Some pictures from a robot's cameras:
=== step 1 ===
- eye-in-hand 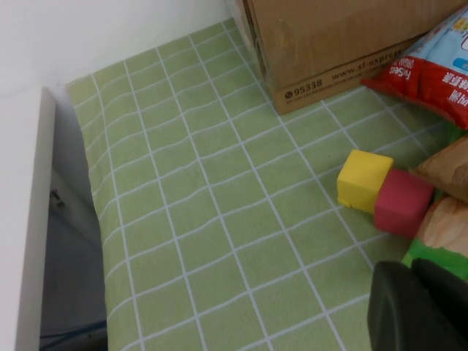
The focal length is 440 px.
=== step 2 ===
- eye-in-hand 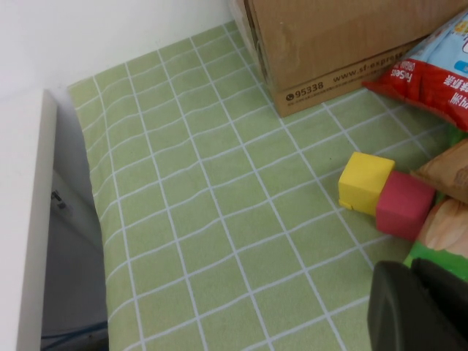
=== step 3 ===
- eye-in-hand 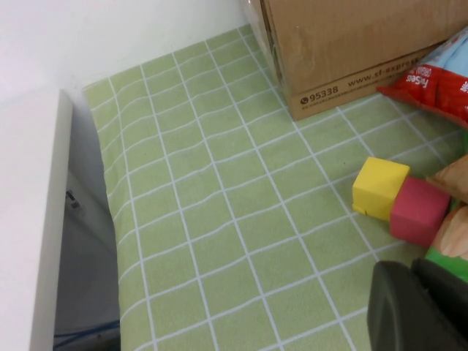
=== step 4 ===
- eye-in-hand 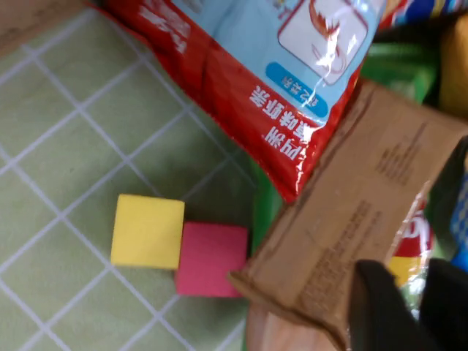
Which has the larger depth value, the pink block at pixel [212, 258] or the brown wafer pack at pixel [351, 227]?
The pink block

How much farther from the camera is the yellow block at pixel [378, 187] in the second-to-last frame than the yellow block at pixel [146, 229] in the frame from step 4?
13 centimeters

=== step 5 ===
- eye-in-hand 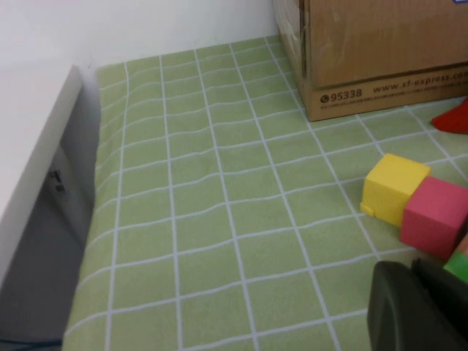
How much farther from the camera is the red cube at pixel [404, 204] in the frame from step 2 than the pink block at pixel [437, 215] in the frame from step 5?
4 centimeters

